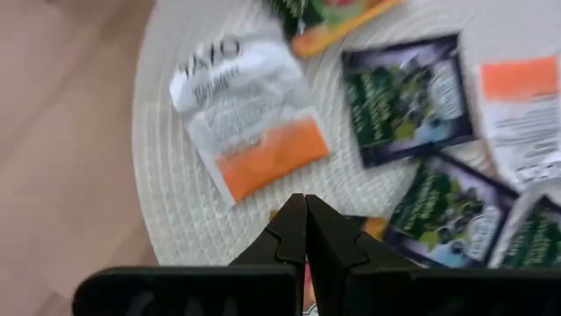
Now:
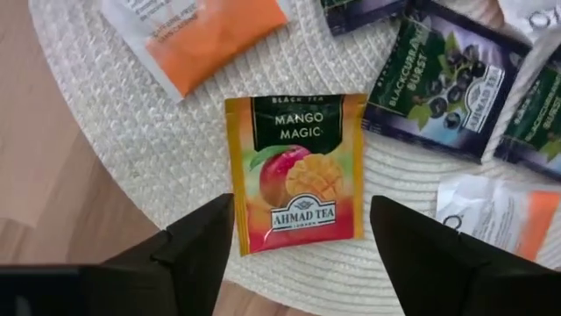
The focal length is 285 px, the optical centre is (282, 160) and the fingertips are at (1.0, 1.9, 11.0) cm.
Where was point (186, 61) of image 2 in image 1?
[245, 175]
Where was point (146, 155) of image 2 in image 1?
[193, 248]
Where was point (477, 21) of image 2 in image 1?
[476, 169]
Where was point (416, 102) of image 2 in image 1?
[427, 229]
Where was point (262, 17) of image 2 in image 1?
[311, 149]
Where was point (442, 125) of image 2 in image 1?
[447, 251]
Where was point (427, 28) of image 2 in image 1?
[439, 171]
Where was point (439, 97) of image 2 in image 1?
[446, 227]
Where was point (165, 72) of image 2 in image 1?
[225, 181]
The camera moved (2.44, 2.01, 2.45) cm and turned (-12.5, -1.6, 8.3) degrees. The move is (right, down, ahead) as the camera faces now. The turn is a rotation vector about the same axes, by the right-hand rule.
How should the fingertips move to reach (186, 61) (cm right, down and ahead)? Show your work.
In image 1: (245, 175)
Lens distortion: small
Without the rotation = (245, 175) rotated by (12.5, 1.6, -8.3) degrees = (251, 117)
Parallax in x = 251 - 186 = 65 px
Pixels from centre = 251 - 282 = -31 px
Depth = (focal length × move right - pixels from centre × move ahead) / parallax = (285 × 2.44 - (-31) × 2.45) / 65 = (695.4 - (-75.95)) / 65 = 771.35 / 65 = 11.9 cm
Right of the camera = (x - centre x) × depth / focal length = (186 - 282) × 11.9 / 285 = -4.0 cm
Down from the camera = (y - centre y) × depth / focal length = (61 - 160) × 11.9 / 285 = -4.1 cm
Offset = (right, down, depth) - fingertips = (-4.0, -4.1, 11.9) - (1.0, 1.9, 11.0) = (-5.0, -6.0, 0.9) cm
Between the fingers? no
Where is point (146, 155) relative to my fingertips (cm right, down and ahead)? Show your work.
In image 1: (193, 248)
Lens distortion: small
Without the rotation = (193, 248) rotated by (12.5, 1.6, -8.3) degrees = (214, 194)
Parallax in x = 214 - 146 = 68 px
Pixels from centre = 214 - 282 = -68 px
Depth = (focal length × move right - pixels from centre × move ahead) / parallax = (285 × 2.44 - (-68) × 2.45) / 68 = (695.4 - (-166.6)) / 68 = 862 / 68 = 12.7 cm
Right of the camera = (x - centre x) × depth / focal length = (146 - 282) × 12.7 / 285 = -6.1 cm
Down from the camera = (y - centre y) × depth / focal length = (155 - 160) × 12.7 / 285 = -0.2 cm
Offset = (right, down, depth) - fingertips = (-6.1, -0.2, 12.7) - (1.0, 1.9, 11.0) = (-7.1, -2.1, 1.7) cm
Between the fingers? no
